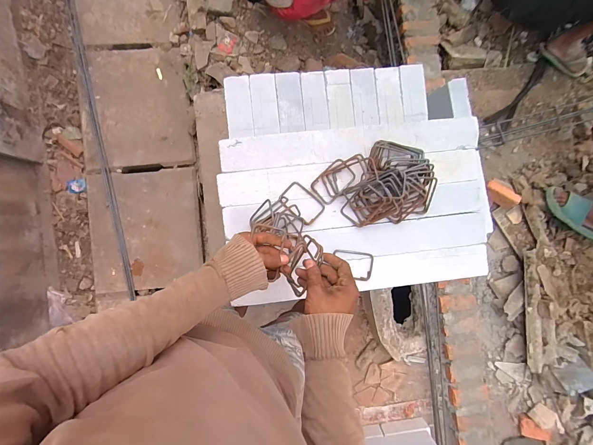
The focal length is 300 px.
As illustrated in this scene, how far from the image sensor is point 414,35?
1250mm

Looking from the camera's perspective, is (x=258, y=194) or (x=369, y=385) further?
(x=369, y=385)

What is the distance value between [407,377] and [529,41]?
1.619 metres

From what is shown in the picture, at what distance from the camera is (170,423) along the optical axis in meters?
0.249

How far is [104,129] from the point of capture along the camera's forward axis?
1387 mm

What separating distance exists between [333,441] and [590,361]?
1533 millimetres

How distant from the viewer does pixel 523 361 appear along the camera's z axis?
130.0 cm

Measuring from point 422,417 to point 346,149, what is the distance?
129.8 centimetres

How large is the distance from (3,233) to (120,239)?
0.412 meters

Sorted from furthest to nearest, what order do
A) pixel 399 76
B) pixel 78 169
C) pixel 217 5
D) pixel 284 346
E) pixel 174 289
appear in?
1. pixel 78 169
2. pixel 217 5
3. pixel 399 76
4. pixel 284 346
5. pixel 174 289

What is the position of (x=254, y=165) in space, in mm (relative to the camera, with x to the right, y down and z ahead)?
(-92, -126, 652)

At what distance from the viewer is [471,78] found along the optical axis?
1.308 meters

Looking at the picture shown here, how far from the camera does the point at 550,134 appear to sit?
1.288 meters

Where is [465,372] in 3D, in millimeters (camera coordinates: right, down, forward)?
(728, 644, 1274)

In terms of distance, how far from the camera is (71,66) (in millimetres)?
1379

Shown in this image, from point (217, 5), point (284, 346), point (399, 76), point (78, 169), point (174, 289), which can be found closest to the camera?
point (174, 289)

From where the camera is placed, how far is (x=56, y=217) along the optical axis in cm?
140.5

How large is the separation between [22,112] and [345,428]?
175.2 centimetres

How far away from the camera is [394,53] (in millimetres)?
1327

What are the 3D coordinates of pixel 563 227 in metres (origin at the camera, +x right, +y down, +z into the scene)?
(1.133, 0.019, 1.258)

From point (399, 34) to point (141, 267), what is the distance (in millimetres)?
1583

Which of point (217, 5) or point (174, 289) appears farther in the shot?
point (217, 5)
